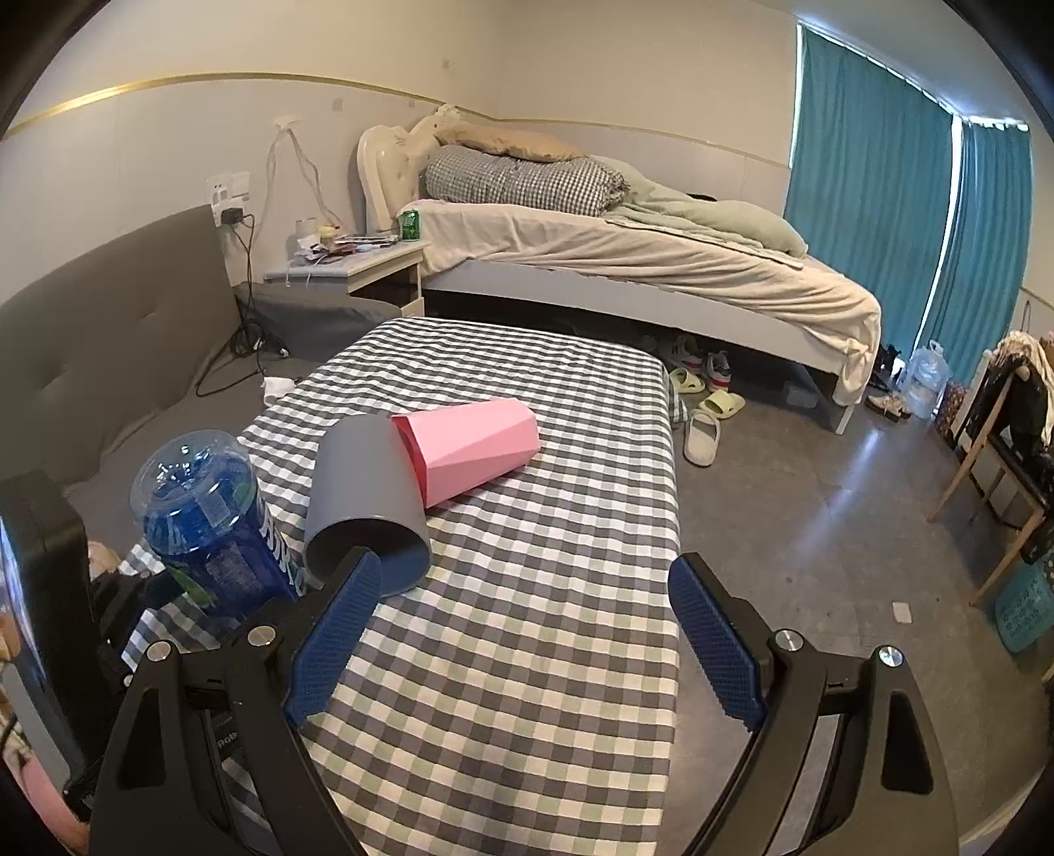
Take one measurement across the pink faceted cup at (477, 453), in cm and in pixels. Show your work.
Actual size ≈ 5.6 cm
Edges: (458, 405), (488, 481)
Apparent size = sqrt((488 - 458)^2 + (481 - 405)^2) = 82 px
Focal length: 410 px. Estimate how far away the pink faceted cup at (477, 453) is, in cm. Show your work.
Distance from the camera = focal length * actual size / apparent size = 410 * 5.6 / 82 = 28.0 cm
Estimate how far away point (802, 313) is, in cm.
114.9
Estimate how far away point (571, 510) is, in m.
0.28
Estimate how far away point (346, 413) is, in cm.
35.8
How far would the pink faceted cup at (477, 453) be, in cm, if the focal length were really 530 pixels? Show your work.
Distance from the camera = focal length * actual size / apparent size = 530 * 5.6 / 82 = 36.2 cm
